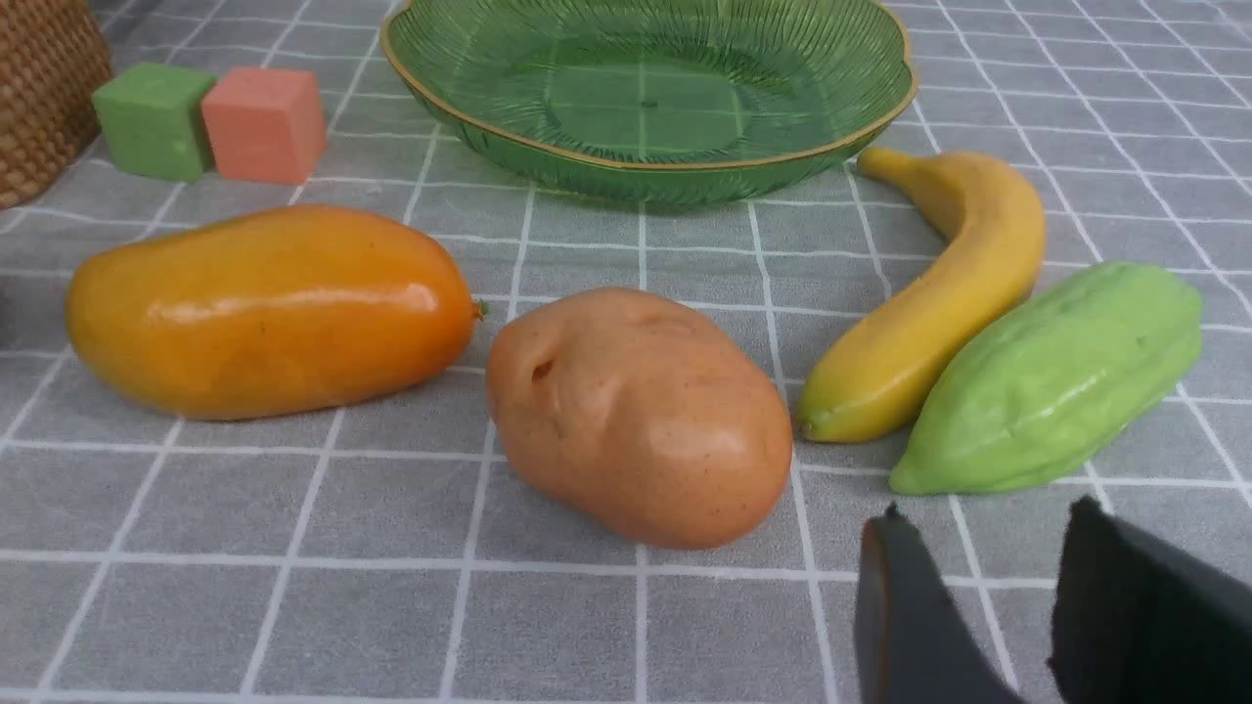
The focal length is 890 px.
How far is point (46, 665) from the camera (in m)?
0.221
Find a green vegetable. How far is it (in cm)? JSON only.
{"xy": [1051, 375], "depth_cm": 25.9}
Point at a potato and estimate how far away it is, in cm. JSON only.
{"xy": [636, 416], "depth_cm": 21.9}
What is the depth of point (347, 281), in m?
0.257
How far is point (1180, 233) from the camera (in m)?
0.392
